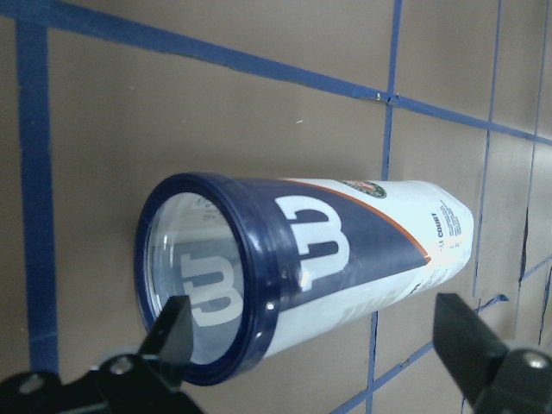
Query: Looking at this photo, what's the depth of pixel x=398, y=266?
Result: Looks like 0.189 m.
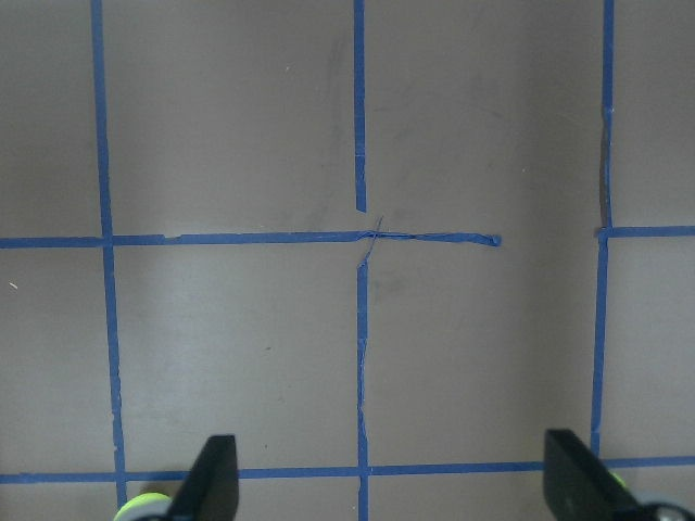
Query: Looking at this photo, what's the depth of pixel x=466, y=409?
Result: Looks like 0.508 m.
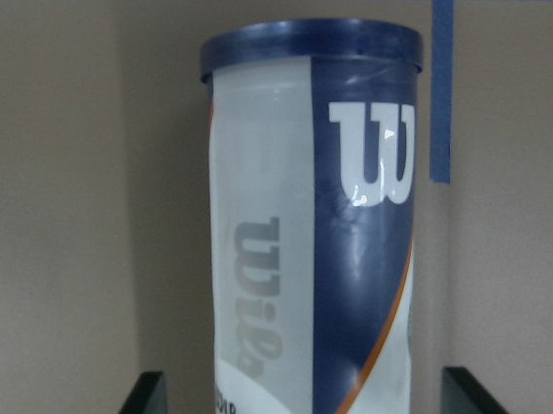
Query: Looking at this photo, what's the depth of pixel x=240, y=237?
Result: Looks like 0.145 m.
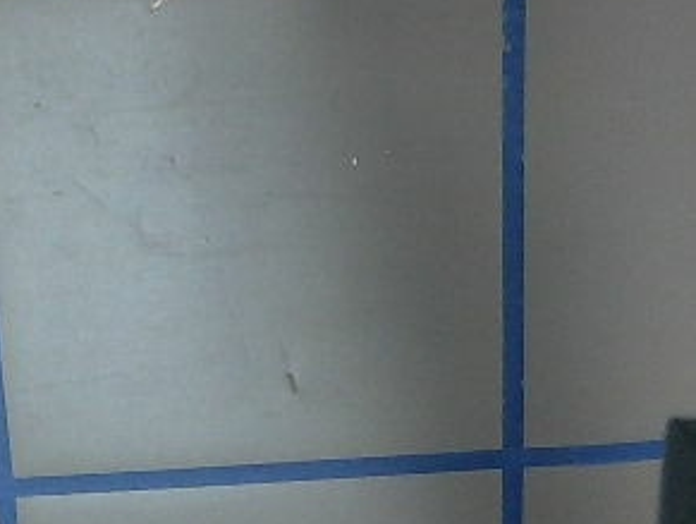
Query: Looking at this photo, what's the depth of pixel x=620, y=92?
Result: Looks like 0.498 m.
